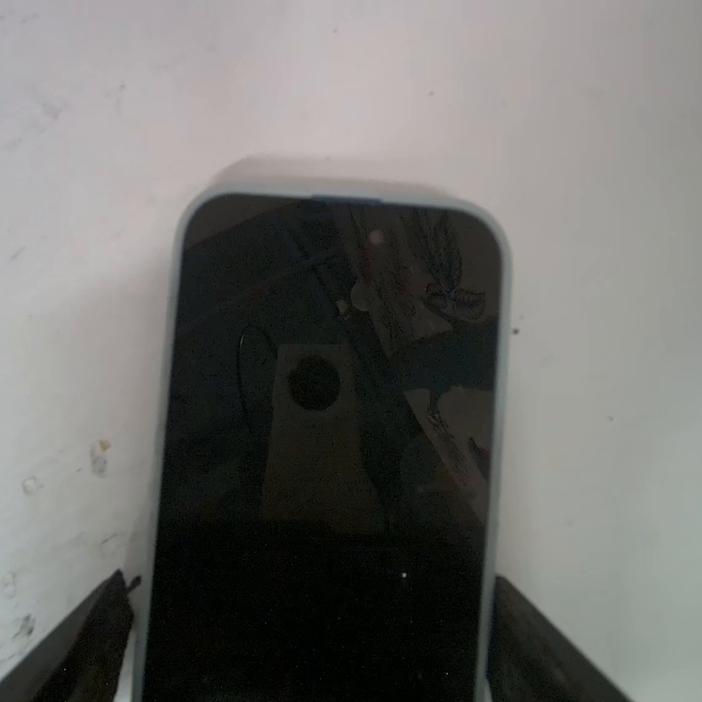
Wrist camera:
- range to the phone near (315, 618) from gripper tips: 1.1 centimeters
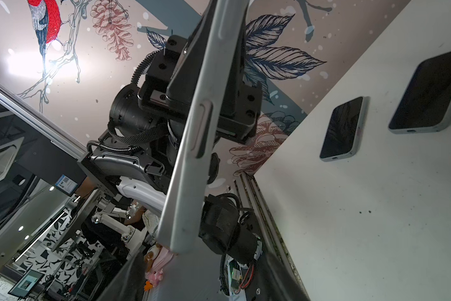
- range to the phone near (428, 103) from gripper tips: 43.4 centimeters
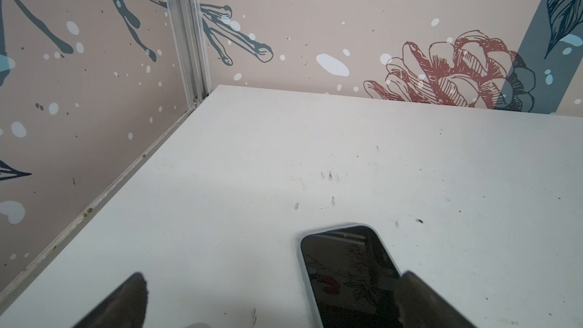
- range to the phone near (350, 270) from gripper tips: 13.3 centimeters
